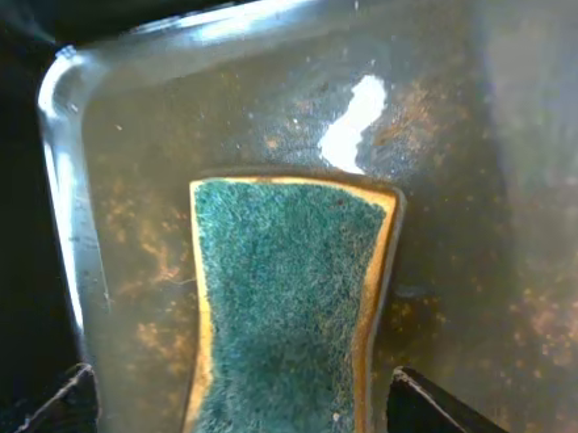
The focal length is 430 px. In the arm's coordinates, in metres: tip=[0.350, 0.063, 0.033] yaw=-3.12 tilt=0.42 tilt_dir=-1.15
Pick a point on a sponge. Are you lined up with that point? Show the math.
Sponge: pixel (290, 294)
Where the gripper would land: (251, 363)
Gap right in the picture ≈ 0.010 m
Gap up in the picture ≈ 0.019 m
Picture right, in the arm's axes = (cos(yaw), sin(yaw)) = (cos(-3.12), sin(-3.12)) = (-1.000, -0.022)
Picture up, in the arm's axes = (-sin(yaw), cos(yaw)) = (0.022, -1.000)
Move = gap right × picture right + gap up × picture up = 0.010 × (-1.000, -0.022) + 0.019 × (0.022, -1.000) = (-0.010, -0.019) m
Target = tip + move = (0.350, 0.063) + (-0.010, -0.019) = (0.340, 0.044) m
Length of the move = √((-0.010)² + (-0.019)²) = 0.021 m
Lined up (within 0.02 m)? 0.021 ≥ 0.02, so no
